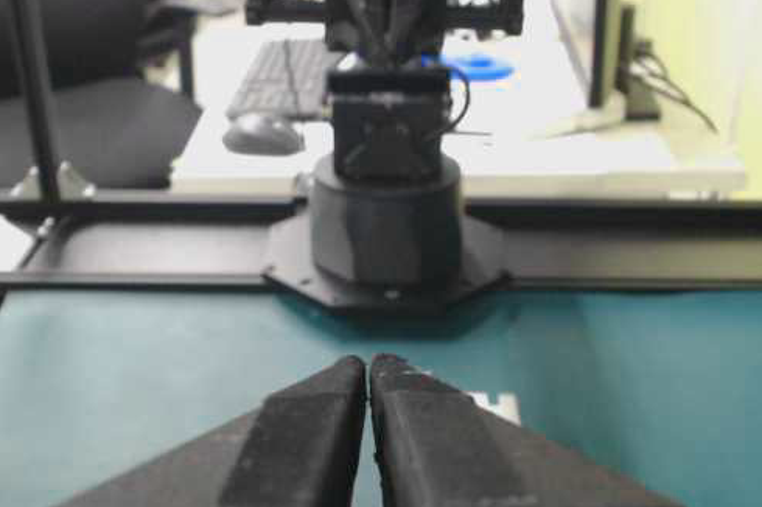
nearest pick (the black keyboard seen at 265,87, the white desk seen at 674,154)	the white desk
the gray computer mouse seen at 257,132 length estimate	8.1 cm
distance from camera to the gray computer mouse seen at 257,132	117.0 cm
